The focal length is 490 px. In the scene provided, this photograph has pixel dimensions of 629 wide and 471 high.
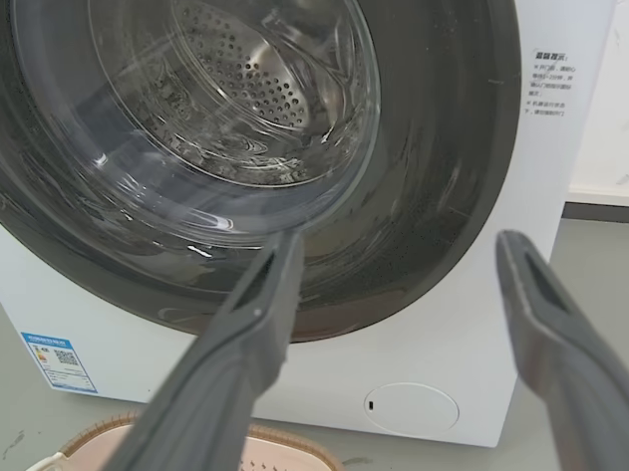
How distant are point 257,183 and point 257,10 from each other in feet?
0.559

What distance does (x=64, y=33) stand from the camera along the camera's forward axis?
17.75 inches

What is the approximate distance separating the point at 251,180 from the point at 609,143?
0.781 m

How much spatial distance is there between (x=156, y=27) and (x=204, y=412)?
17.71 inches

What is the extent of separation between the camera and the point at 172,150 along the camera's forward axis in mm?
529

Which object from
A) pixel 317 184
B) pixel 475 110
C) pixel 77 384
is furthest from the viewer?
pixel 77 384

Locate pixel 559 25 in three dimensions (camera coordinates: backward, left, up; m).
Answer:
(-0.311, -0.167, 0.145)

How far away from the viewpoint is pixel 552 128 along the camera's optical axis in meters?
0.353

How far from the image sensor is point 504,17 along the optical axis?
0.280 m

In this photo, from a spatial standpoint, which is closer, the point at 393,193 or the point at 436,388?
the point at 393,193

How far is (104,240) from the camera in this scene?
1.734ft

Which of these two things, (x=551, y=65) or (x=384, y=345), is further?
(x=384, y=345)

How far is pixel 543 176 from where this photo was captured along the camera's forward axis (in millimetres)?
377

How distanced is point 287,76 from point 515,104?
220mm

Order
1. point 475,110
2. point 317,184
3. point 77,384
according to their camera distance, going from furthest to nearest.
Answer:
point 77,384 → point 317,184 → point 475,110

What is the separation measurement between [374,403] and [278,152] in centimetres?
34.8

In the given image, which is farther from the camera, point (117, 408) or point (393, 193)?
point (117, 408)

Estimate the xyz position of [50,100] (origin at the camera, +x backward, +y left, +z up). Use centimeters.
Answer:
(-47.3, 23.6, 12.3)

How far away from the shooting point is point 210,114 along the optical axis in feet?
1.632

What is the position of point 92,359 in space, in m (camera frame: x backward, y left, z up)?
(-0.719, 0.299, -0.168)

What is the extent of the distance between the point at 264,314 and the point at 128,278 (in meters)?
0.486

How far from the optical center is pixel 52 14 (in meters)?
0.437

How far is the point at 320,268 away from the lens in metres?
0.463
